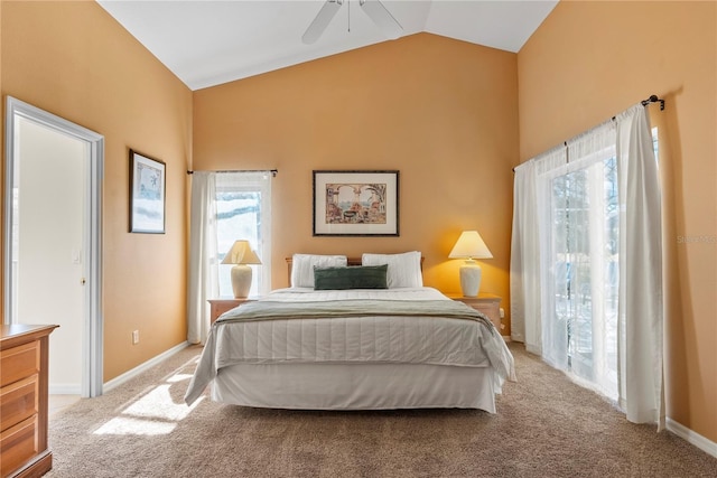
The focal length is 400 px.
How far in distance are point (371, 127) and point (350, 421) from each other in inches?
131

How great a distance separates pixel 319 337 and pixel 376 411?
645 millimetres

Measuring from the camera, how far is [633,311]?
250cm

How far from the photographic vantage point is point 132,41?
354 centimetres

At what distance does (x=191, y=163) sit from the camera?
474cm

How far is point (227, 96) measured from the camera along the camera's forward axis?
4.73m

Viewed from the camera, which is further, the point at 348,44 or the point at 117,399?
the point at 348,44

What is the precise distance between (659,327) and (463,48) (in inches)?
146

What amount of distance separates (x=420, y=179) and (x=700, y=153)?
2.77 m

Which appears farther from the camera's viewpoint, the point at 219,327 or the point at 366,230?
the point at 366,230

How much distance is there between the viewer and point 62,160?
10.1ft

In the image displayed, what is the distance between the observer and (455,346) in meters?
2.56

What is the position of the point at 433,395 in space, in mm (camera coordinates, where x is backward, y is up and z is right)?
(-2590, -1025, 487)

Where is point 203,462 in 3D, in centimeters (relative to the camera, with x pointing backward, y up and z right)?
(-205, -116, -80)

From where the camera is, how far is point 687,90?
2.27 m

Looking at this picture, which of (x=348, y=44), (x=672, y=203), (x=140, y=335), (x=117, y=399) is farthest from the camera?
(x=348, y=44)

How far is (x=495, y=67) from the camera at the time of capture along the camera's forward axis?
4.75 meters

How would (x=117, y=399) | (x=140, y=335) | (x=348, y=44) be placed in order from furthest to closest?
(x=348, y=44) → (x=140, y=335) → (x=117, y=399)

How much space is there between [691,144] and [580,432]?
179 cm

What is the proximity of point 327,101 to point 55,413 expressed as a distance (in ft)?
12.7

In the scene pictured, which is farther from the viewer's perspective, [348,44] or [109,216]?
[348,44]

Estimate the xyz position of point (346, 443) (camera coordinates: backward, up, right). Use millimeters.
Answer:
(-2238, -1158, -66)

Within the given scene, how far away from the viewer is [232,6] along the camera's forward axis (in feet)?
10.9
